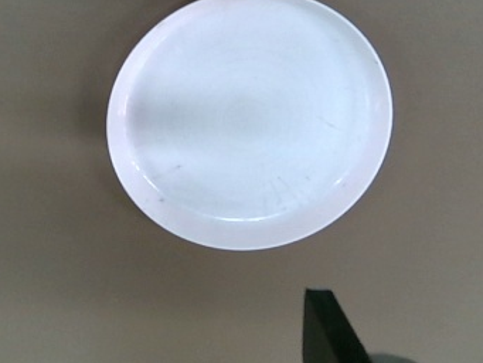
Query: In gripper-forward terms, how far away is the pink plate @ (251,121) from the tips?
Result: 20.9 centimeters
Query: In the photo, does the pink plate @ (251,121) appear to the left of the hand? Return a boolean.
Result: false
